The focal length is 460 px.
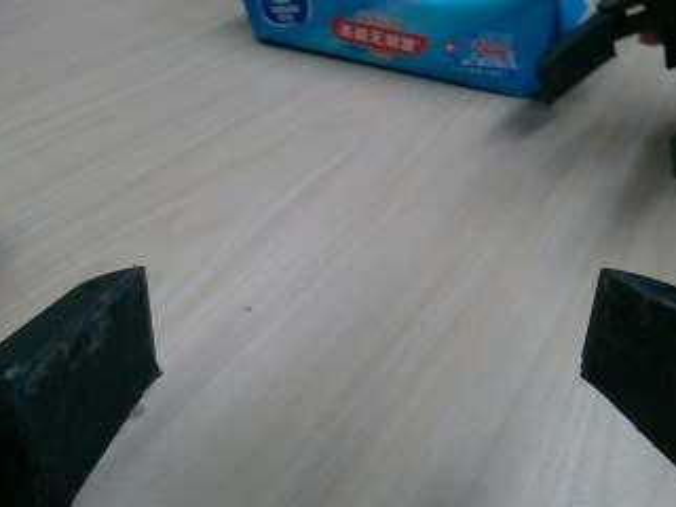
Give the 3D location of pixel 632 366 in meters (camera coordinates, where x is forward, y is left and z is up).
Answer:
(0.081, -0.052, -0.020)

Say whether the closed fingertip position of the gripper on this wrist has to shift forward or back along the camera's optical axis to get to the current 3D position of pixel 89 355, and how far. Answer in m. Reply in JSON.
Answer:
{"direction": "back", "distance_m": 0.045}

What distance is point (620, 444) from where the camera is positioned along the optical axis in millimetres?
142

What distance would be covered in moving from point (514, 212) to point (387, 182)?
0.196ft

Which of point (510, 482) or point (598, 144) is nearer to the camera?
point (510, 482)

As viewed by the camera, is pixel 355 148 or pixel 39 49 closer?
pixel 355 148

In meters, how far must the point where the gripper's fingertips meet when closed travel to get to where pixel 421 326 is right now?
0.062

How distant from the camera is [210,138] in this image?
9.41 inches

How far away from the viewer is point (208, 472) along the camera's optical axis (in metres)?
0.131

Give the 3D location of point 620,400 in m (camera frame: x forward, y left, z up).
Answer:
(0.085, -0.052, -0.027)

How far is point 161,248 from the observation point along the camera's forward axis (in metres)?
0.187

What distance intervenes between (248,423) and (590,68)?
0.751 feet

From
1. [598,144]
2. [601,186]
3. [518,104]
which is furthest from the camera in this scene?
[518,104]

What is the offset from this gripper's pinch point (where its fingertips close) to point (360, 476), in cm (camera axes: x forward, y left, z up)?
(1.8, 0.1, -5.7)

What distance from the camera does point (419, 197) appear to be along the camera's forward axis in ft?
0.705

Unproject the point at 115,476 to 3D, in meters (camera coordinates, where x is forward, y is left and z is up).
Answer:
(0.129, 0.064, -0.064)

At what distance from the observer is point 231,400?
146 mm

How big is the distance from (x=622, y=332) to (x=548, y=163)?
0.175 metres

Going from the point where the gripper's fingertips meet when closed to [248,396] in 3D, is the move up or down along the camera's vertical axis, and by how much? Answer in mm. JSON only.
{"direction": "down", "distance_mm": 38}

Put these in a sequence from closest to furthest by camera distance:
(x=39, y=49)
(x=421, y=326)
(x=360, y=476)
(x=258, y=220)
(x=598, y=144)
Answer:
1. (x=360, y=476)
2. (x=421, y=326)
3. (x=258, y=220)
4. (x=598, y=144)
5. (x=39, y=49)

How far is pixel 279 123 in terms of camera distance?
0.252m

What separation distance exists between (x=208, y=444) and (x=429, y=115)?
208mm

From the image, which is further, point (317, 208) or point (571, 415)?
point (317, 208)

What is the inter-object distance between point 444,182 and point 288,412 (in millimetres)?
134

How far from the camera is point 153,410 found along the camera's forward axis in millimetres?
142

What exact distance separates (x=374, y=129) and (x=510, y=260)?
106mm

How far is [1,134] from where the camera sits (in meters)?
0.235
